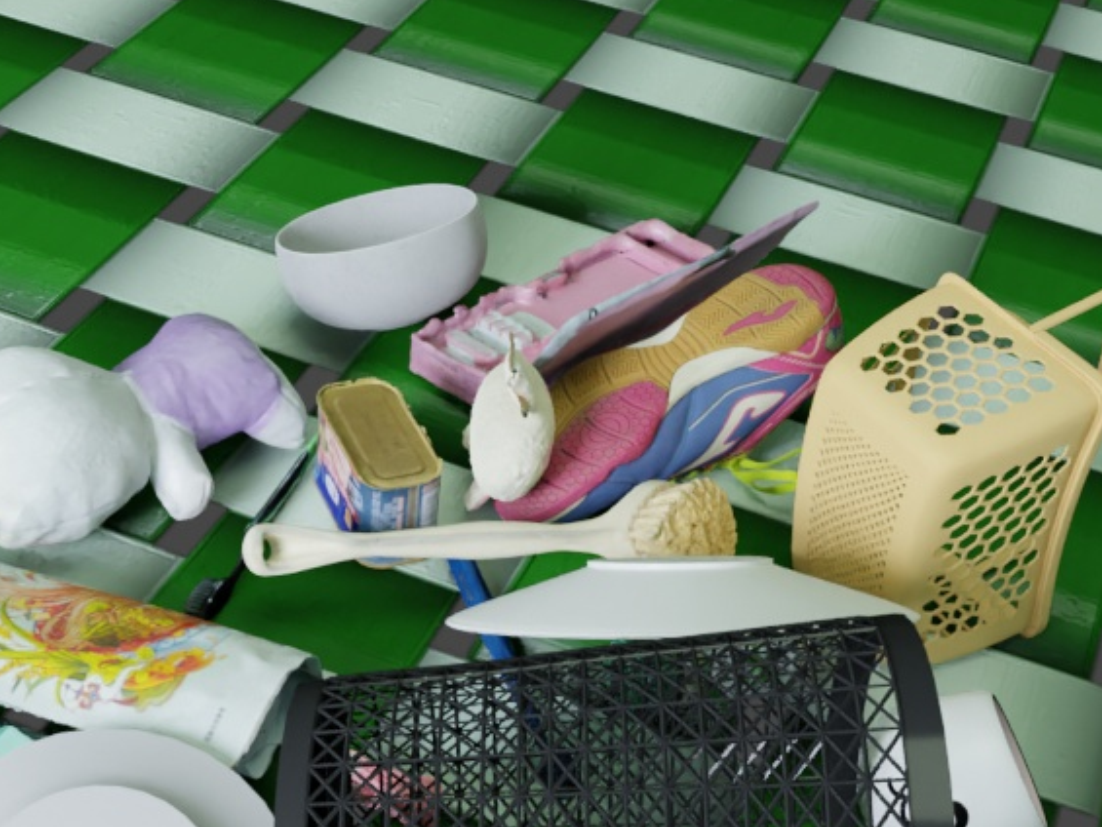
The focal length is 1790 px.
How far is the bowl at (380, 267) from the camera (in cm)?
112.9
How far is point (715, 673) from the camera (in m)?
0.914
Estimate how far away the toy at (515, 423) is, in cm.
98.8
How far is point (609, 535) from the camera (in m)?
0.925
